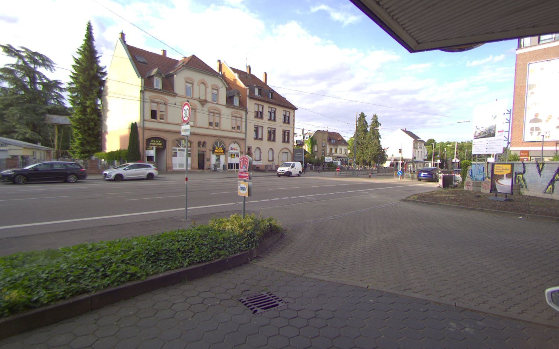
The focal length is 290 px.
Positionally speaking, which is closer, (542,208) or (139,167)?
(542,208)

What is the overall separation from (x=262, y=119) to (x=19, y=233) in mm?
42132

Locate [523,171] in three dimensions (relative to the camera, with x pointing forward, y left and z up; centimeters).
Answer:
(1603, -1350, 28)

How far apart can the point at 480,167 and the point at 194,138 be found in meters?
31.4

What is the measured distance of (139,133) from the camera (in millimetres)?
32535

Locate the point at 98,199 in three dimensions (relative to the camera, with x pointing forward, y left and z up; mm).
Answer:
(11530, 7363, -899)

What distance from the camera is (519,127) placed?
32.4 meters

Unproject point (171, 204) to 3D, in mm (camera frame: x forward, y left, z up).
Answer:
(11168, 4280, -1043)

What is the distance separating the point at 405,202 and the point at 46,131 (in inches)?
2902

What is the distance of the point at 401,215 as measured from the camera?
367 inches

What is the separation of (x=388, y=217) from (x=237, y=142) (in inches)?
1446

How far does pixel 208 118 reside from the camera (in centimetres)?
3963

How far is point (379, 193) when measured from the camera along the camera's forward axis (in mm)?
17504

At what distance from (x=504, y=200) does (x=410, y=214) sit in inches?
178

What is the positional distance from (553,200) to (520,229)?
24.8 feet

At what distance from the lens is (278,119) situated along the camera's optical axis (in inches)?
1986

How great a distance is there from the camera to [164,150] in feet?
116

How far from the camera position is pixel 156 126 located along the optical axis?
3380cm

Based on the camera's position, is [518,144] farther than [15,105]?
No

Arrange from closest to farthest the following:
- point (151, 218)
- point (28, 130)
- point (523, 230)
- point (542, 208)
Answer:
point (523, 230), point (151, 218), point (542, 208), point (28, 130)

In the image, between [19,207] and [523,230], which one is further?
[19,207]

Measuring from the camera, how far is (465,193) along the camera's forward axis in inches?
536

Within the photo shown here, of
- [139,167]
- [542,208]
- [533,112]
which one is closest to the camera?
[542,208]
